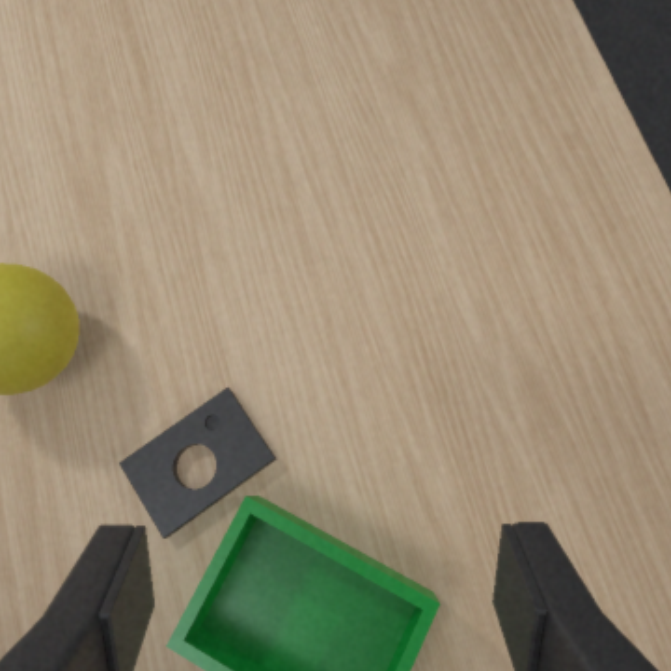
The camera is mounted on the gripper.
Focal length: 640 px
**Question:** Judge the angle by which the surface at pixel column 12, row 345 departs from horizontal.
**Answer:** Around 44 deg.

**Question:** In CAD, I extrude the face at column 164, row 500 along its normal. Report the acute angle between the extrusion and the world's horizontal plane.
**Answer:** Around 90 deg.

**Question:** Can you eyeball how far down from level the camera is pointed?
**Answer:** Around 76 deg.

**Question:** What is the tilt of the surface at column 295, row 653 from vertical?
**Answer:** Around 90 deg.

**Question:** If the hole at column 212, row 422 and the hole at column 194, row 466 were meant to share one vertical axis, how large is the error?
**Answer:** Around 2.5 centimetres.

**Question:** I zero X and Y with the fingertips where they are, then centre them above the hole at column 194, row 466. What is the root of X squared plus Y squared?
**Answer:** Around 9.2 centimetres.

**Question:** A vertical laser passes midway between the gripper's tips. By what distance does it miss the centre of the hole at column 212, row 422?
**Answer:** Around 9.4 centimetres.

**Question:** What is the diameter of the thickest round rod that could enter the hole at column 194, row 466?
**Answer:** Around 2.4 centimetres.

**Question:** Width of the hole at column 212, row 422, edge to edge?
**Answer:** Around 0.9 centimetres.

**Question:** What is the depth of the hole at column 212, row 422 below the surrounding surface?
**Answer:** Around 0.4 centimetres.

